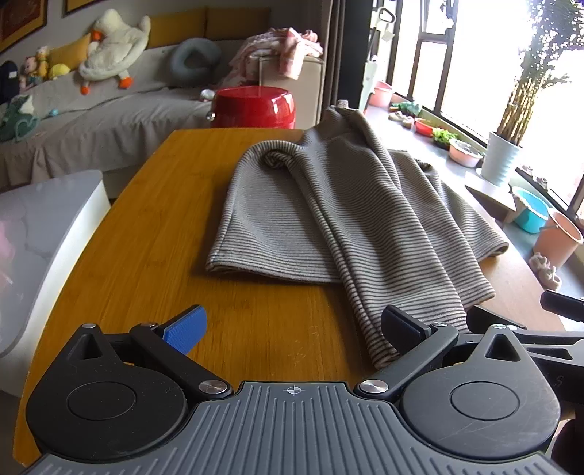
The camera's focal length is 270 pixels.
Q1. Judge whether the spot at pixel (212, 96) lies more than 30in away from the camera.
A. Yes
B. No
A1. A

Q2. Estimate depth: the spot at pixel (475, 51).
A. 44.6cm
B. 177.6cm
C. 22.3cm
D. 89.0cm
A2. B

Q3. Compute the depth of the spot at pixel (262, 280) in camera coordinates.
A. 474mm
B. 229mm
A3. B

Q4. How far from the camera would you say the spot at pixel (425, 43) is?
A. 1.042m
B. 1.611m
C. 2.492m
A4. C

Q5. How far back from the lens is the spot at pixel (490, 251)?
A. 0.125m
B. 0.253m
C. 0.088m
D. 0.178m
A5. B

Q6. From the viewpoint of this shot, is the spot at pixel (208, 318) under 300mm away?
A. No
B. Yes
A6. B

